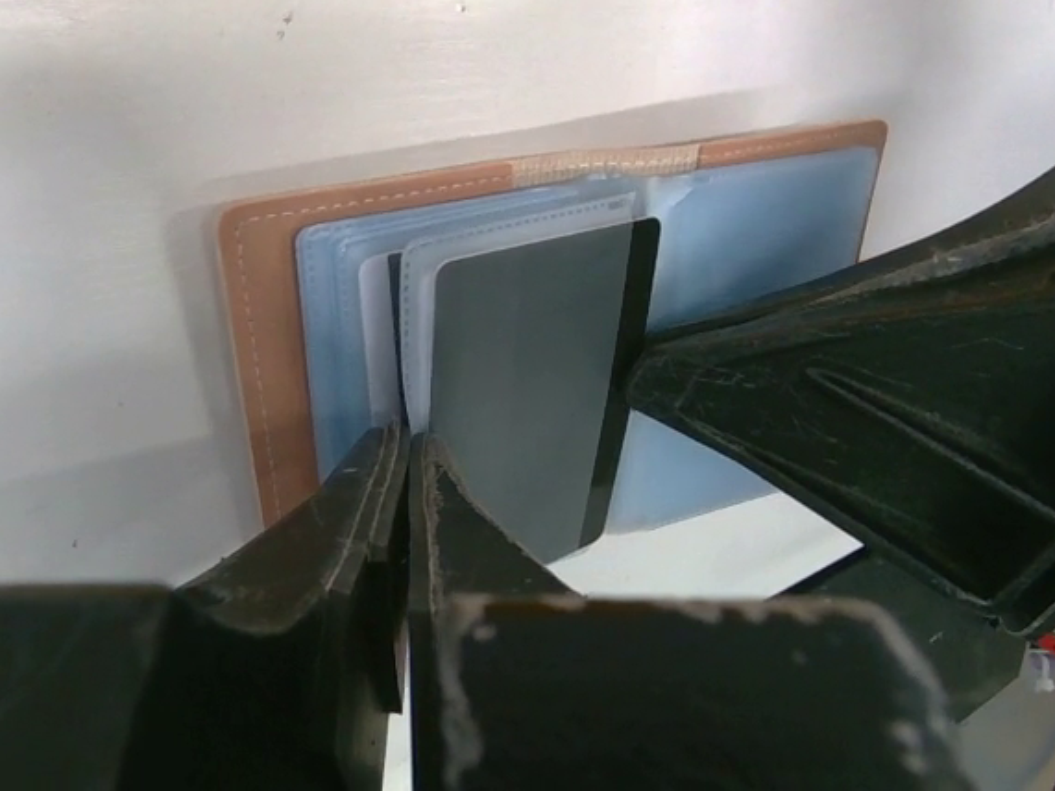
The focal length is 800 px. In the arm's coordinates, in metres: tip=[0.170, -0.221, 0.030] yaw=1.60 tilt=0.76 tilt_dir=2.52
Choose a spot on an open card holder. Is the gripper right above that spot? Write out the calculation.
Open card holder: pixel (272, 329)
Spot straight below the gripper: (358, 404)
Gap right in the picture ≈ -0.017 m
Gap up in the picture ≈ 0.020 m
Picture right, in the arm's axes = (cos(yaw), sin(yaw)) = (cos(1.60), sin(1.60)) = (-0.029, 1.000)
Picture up, in the arm's axes = (-sin(yaw), cos(yaw)) = (-1.000, -0.029)
Move = gap right × picture right + gap up × picture up = -0.017 × (-0.029, 1.000) + 0.020 × (-1.000, -0.029) = (-0.020, -0.018) m
Target = tip + move = (0.170, -0.221) + (-0.020, -0.018) = (0.150, -0.239) m
Length of the move = √((-0.020)² + (-0.018)²) = 0.027 m
Lined up (within 0.02 m)? 0.027 ≥ 0.02, so no
